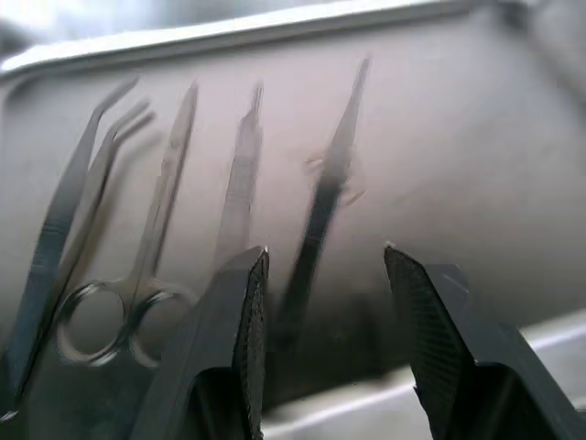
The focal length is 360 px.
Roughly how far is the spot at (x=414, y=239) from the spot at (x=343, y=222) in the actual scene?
Estimated: 25 millimeters.
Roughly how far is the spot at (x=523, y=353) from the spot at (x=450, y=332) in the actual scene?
Estimated: 12 millimeters.
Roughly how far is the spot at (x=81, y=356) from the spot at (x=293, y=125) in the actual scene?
Estimated: 108 millimeters.
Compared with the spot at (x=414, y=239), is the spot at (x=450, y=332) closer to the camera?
Yes.
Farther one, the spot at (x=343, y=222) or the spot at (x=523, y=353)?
The spot at (x=343, y=222) sits farther back.
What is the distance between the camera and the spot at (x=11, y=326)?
The depth is 105 millimeters.
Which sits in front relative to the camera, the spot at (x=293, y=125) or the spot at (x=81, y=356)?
The spot at (x=81, y=356) is in front.
